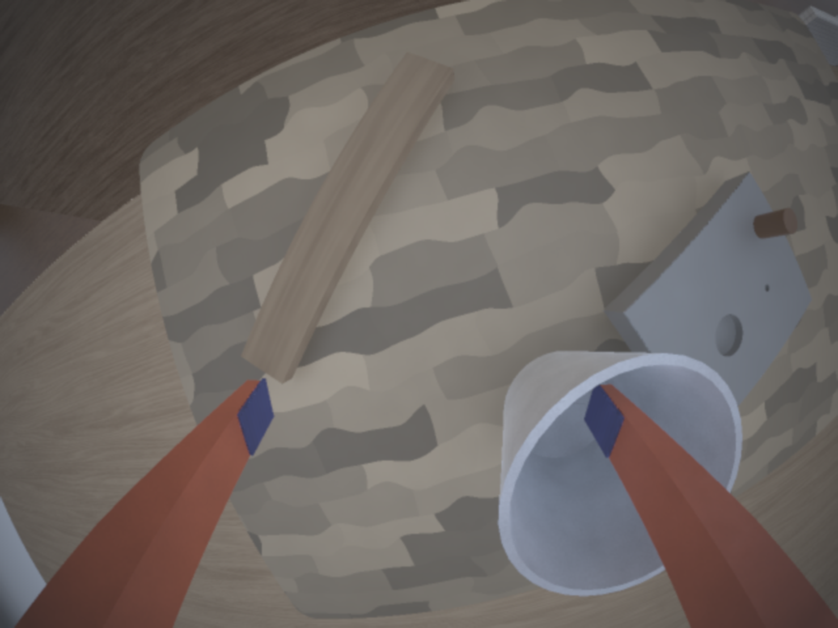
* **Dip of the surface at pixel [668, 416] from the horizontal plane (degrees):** 82°
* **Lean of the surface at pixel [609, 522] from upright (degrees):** 9°
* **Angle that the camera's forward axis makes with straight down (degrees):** 6°
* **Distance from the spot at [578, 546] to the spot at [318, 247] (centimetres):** 17 cm
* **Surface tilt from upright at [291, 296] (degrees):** 90°
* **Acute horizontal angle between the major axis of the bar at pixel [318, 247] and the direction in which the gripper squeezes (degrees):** 63°
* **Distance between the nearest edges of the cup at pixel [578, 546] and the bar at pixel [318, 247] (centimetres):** 10 cm
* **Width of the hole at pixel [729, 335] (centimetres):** 2 cm
